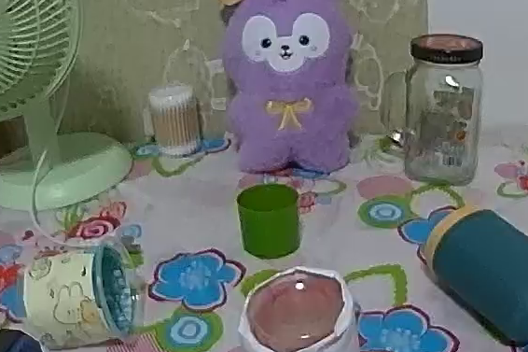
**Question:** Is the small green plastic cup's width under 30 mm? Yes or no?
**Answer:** No.

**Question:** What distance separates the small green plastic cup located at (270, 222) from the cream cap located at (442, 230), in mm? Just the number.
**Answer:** 137

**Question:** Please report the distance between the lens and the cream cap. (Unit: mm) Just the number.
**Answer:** 408

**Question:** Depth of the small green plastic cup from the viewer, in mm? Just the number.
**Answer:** 459

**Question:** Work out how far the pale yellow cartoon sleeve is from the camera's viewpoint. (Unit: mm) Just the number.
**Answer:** 354

